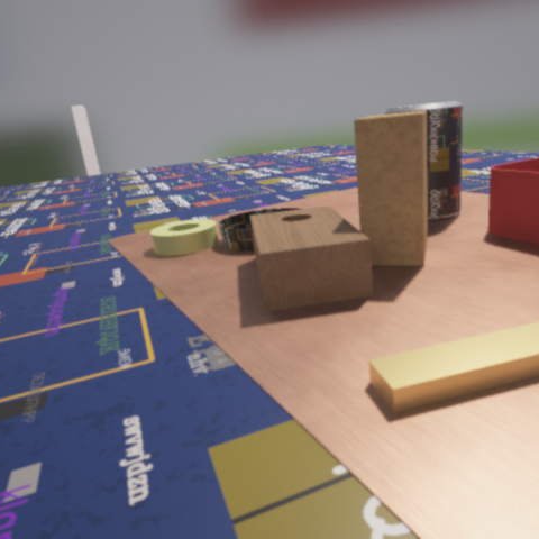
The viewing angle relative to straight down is 72 deg.
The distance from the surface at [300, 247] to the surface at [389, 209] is 8.6 cm.
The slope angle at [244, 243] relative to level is 80 deg.
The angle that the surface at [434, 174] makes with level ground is 90 deg.
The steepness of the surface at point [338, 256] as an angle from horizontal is 90 deg.
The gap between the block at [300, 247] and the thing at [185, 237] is 6.8 cm.
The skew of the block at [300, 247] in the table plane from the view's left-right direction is 85 deg.
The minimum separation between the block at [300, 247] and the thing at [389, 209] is 0.9 cm.
